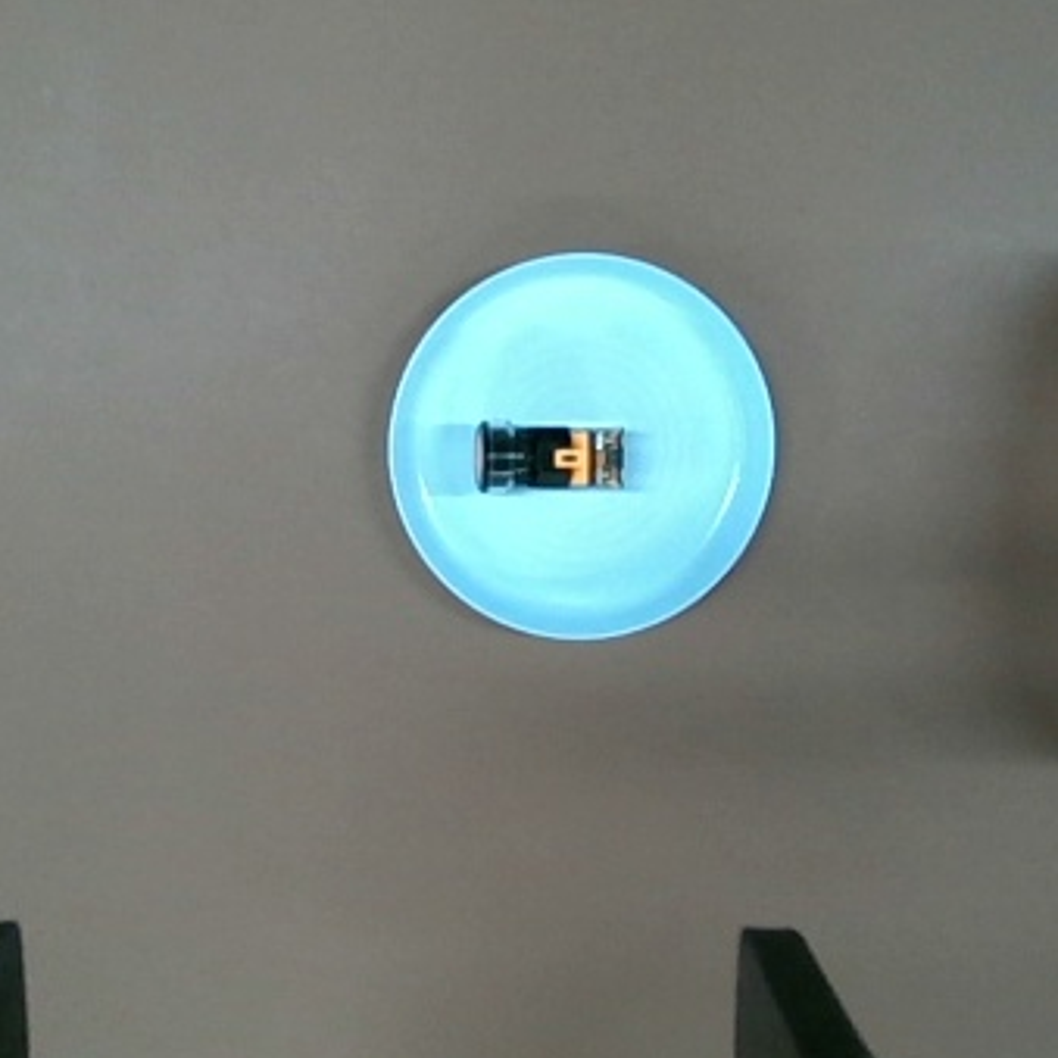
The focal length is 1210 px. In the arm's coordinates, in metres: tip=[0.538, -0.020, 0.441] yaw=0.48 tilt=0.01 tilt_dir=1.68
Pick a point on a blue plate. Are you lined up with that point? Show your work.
Blue plate: at (507, 569)
Where the gripper would land: (435, 590)
Offset right in the picture ≈ 0.036 m
Offset up in the picture ≈ 0.011 m
Picture right, in the arm's axes = (cos(yaw), sin(yaw)) = (cos(0.48), sin(0.48)) = (0.887, 0.462)
Picture up, in the arm's axes = (-sin(yaw), cos(yaw)) = (-0.462, 0.887)
Move = offset right * picture right + offset up * picture up = 0.036 * (0.887, 0.462) + 0.011 * (-0.462, 0.887) = (0.027, 0.026) m
Goal = tip + move = (0.538, -0.020) + (0.027, 0.026) = (0.565, 0.006) m
Distance to move = sqrt(0.027^2 + 0.026^2) = 0.037 m
Lined up (within 0.02 m)? 0.037 >= 0.02, so no
